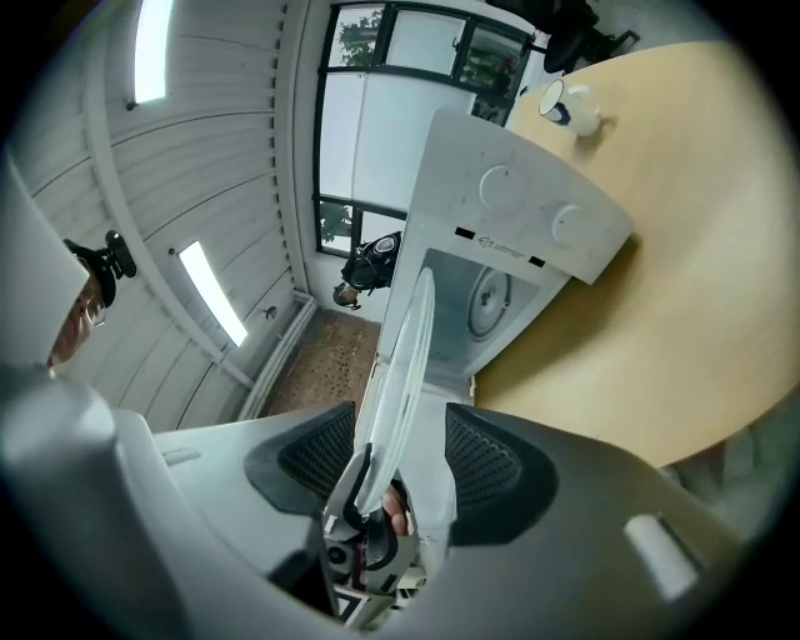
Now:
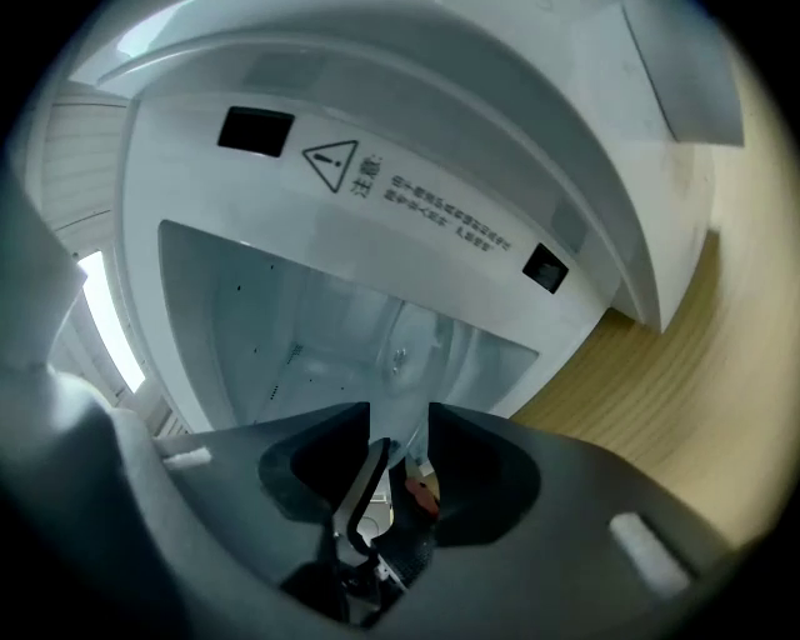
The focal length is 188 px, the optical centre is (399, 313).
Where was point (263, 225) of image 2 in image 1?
[465, 253]
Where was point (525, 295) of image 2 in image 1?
[526, 266]
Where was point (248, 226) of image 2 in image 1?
[461, 253]
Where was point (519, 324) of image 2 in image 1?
[525, 274]
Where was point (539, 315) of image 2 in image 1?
[532, 271]
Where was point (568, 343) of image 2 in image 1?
[548, 282]
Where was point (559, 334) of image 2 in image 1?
[543, 278]
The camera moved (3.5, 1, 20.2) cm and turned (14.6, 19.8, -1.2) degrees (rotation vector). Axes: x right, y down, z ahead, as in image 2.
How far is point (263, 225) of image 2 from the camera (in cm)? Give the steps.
In image 1: (465, 253)
Lens distortion: too large to triangulate
Estimated depth: about 4.0 cm
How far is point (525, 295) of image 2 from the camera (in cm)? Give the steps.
In image 1: (526, 266)
Lens distortion: too large to triangulate
Estimated depth: about 5.8 cm
